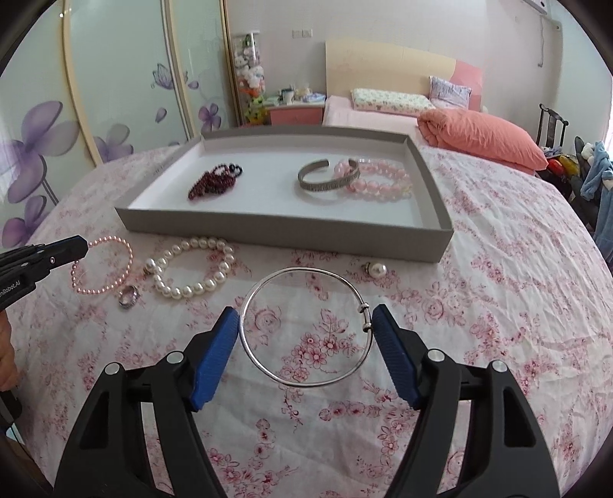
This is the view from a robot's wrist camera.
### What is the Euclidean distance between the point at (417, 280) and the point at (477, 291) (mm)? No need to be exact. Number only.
53

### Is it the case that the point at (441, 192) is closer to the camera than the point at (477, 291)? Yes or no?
no

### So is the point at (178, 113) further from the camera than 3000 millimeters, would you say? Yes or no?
no

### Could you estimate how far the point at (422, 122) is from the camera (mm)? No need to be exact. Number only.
1156

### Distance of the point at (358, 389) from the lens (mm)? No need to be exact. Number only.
111

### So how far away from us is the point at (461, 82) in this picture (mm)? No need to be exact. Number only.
1371

